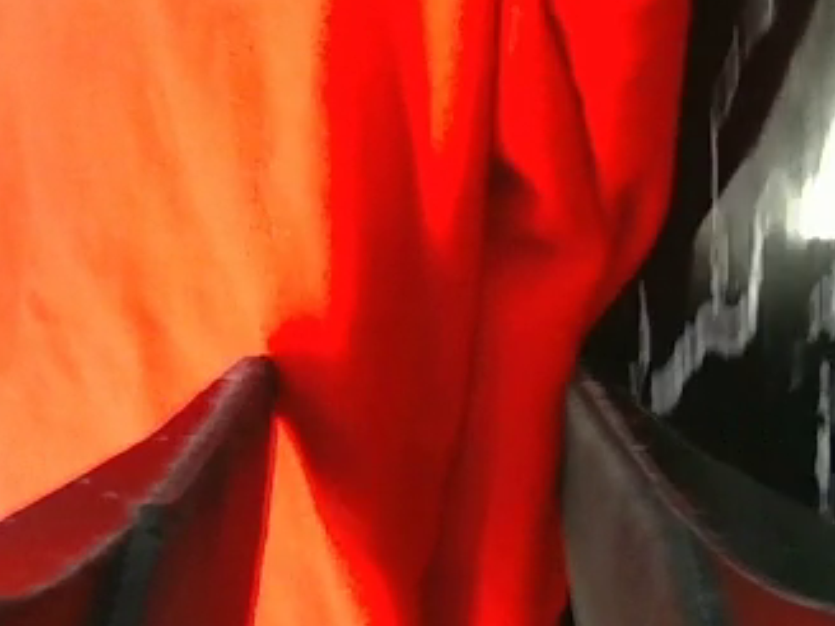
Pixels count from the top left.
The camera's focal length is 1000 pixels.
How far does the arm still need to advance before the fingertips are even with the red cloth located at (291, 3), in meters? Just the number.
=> 0.031
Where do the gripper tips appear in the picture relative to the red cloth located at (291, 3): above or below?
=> below
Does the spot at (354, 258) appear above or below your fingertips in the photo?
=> above
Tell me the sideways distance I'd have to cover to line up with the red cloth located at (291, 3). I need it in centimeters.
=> 1.6 to the left
